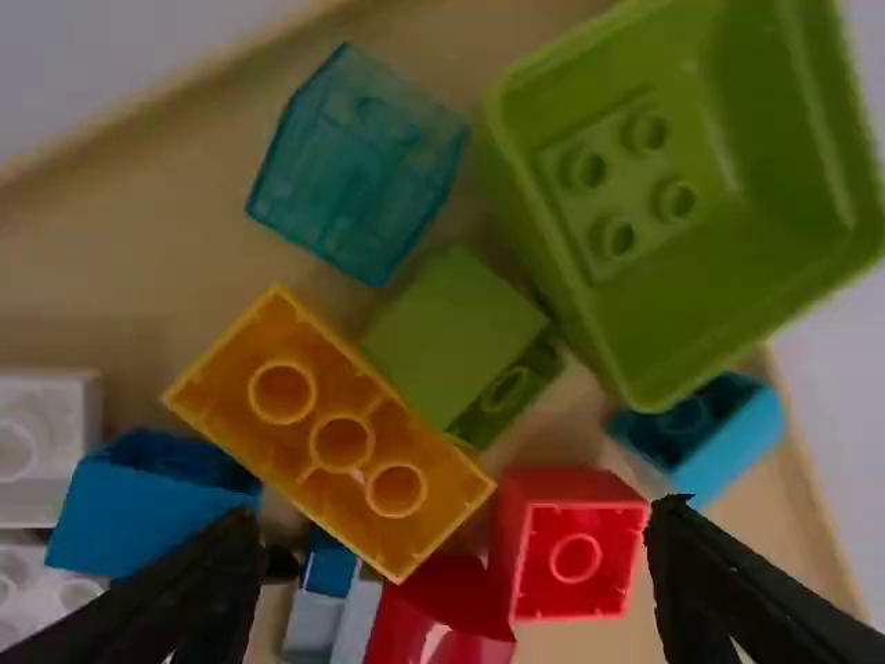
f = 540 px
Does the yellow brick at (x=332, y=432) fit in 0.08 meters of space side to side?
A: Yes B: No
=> A
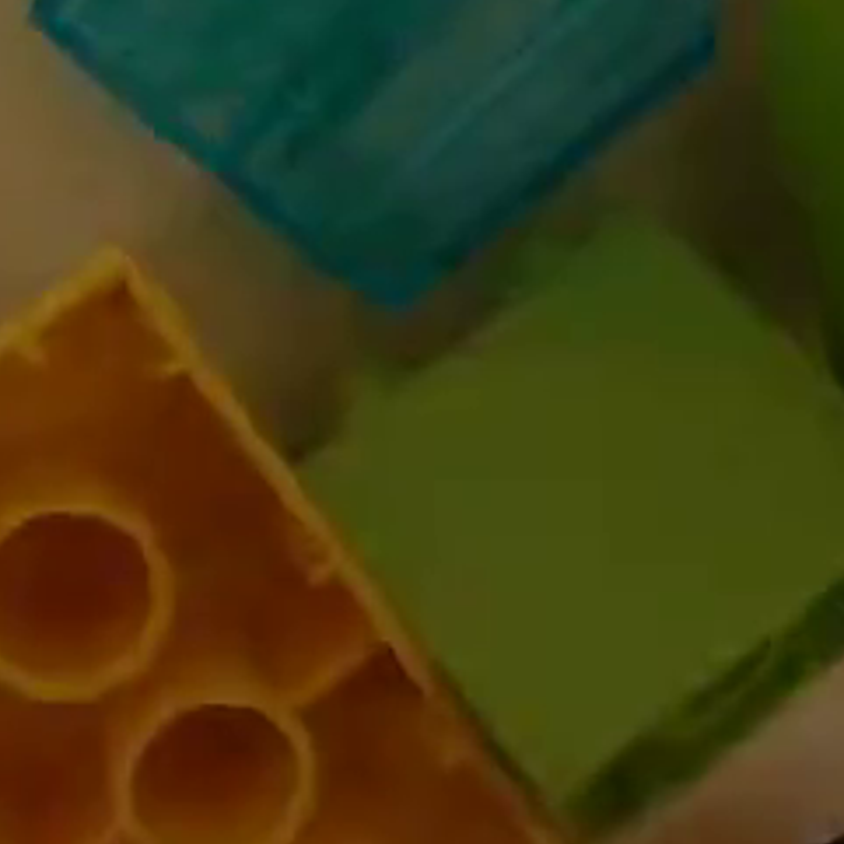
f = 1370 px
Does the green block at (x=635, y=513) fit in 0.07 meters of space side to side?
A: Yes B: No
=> A
